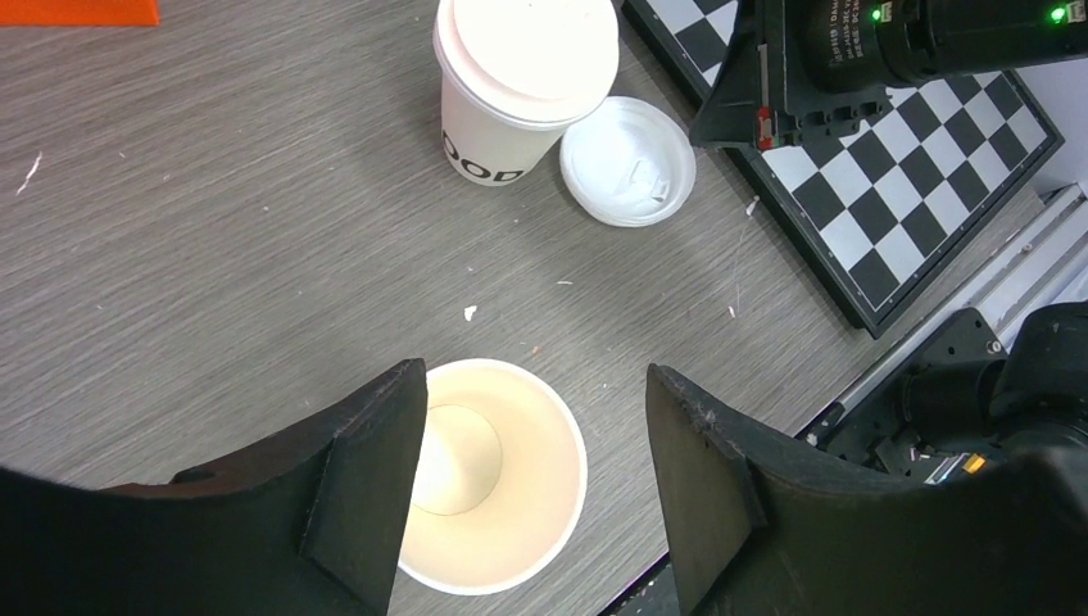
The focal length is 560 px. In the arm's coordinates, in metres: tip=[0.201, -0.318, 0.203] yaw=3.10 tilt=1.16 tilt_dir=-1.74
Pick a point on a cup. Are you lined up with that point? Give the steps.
Cup: at (526, 51)
Spot straight below the gripper: (449, 422)
Error right in the image ≈ 0.011 m
Error up in the image ≈ 0.157 m
Image right, in the arm's axes = (cos(yaw), sin(yaw)) = (cos(3.10), sin(3.10)) = (-0.999, 0.042)
Image up, in the arm's axes = (-sin(yaw), cos(yaw)) = (-0.042, -0.999)
Move = error right × image right + error up × image up = 0.011 × (-0.999, 0.042) + 0.157 × (-0.042, -0.999) = (-0.018, -0.156) m
Goal = tip + move = (0.201, -0.318) + (-0.018, -0.156) = (0.183, -0.474) m
Distance to move = √((-0.018)² + (-0.156)²) = 0.157 m
Lined up (within 0.02 m)? 0.157 ≥ 0.02, so no
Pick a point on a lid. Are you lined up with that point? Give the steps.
Lid: at (625, 153)
Spot straight below the gripper: (449, 422)
Error right in the image ≈ 0.109 m
Error up in the image ≈ 0.184 m
Image right, in the arm's axes = (cos(yaw), sin(yaw)) = (cos(3.10), sin(3.10)) = (-0.999, 0.042)
Image up, in the arm's axes = (-sin(yaw), cos(yaw)) = (-0.042, -0.999)
Move = error right × image right + error up × image up = 0.109 × (-0.999, 0.042) + 0.184 × (-0.042, -0.999) = (-0.117, -0.179) m
Goal = tip + move = (0.201, -0.318) + (-0.117, -0.179) = (0.084, -0.497) m
Distance to move = √((-0.117)² + (-0.179)²) = 0.214 m
Lined up (within 0.02 m)? 0.214 ≥ 0.02, so no
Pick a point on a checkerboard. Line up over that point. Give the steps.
Checkerboard: at (882, 195)
Spot straight below the gripper: (449, 422)
Error right in the image ≈ 0.321 m
Error up in the image ≈ 0.178 m
Image right, in the arm's axes = (cos(yaw), sin(yaw)) = (cos(3.10), sin(3.10)) = (-0.999, 0.042)
Image up, in the arm's axes = (-sin(yaw), cos(yaw)) = (-0.042, -0.999)
Move = error right × image right + error up × image up = 0.321 × (-0.999, 0.042) + 0.178 × (-0.042, -0.999) = (-0.328, -0.164) m
Goal = tip + move = (0.201, -0.318) + (-0.328, -0.164) = (-0.127, -0.482) m
Distance to move = √((-0.328)² + (-0.164)²) = 0.367 m
Lined up already (within 0.02 m)? 0.367 ≥ 0.02, so no
